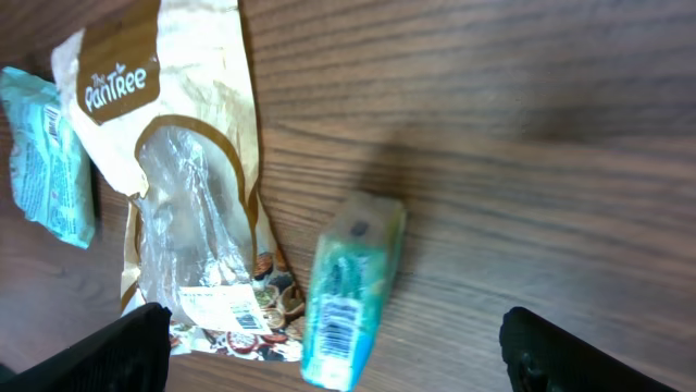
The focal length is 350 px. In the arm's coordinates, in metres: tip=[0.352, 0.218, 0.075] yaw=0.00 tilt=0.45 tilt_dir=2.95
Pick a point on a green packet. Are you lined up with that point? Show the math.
Green packet: pixel (49, 159)
Where the gripper would land: (395, 251)
Offset right in the picture ≈ -0.278 m
Offset up in the picture ≈ 0.000 m
Picture right, in the arm's axes = (cos(yaw), sin(yaw)) = (cos(0.00), sin(0.00)) = (1.000, 0.000)
Picture up, in the arm's axes = (-sin(yaw), cos(yaw)) = (0.000, 1.000)
Move = offset right × picture right + offset up × picture up = -0.278 × (1.000, 0.000) + 0.000 × (0.000, 1.000) = (-0.278, 0.000) m
Target = tip + move = (0.352, 0.218) + (-0.278, 0.000) = (0.074, 0.218) m
Distance to move = √((-0.278)² + 0.000²) = 0.278 m
Lined up (within 0.02 m)? 0.278 ≥ 0.02, so no
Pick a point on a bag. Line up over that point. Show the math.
Bag: pixel (150, 71)
Where the gripper would land: (395, 251)
Offset right in the picture ≈ -0.134 m
Offset up in the picture ≈ 0.063 m
Picture right, in the arm's axes = (cos(yaw), sin(yaw)) = (cos(0.00), sin(0.00)) = (1.000, 0.000)
Picture up, in the arm's axes = (-sin(yaw), cos(yaw)) = (0.000, 1.000)
Move = offset right × picture right + offset up × picture up = -0.134 × (1.000, 0.000) + 0.063 × (0.000, 1.000) = (-0.134, 0.063) m
Target = tip + move = (0.352, 0.218) + (-0.134, 0.063) = (0.218, 0.281) m
Distance to move = √((-0.134)² + 0.063²) = 0.148 m
Lined up already (within 0.02 m)? 0.148 ≥ 0.02, so no
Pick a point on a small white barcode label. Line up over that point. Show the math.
Small white barcode label: pixel (51, 113)
Where the gripper would land: (395, 251)
Offset right in the picture ≈ -0.261 m
Offset up in the picture ≈ 0.034 m
Picture right, in the arm's axes = (cos(yaw), sin(yaw)) = (cos(0.00), sin(0.00)) = (1.000, 0.000)
Picture up, in the arm's axes = (-sin(yaw), cos(yaw)) = (0.000, 1.000)
Move = offset right × picture right + offset up × picture up = -0.261 × (1.000, 0.000) + 0.034 × (0.000, 1.000) = (-0.261, 0.034) m
Target = tip + move = (0.352, 0.218) + (-0.261, 0.034) = (0.091, 0.252) m
Distance to move = √((-0.261)² + 0.034²) = 0.263 m
Lined up already (within 0.02 m)? 0.263 ≥ 0.02, so no
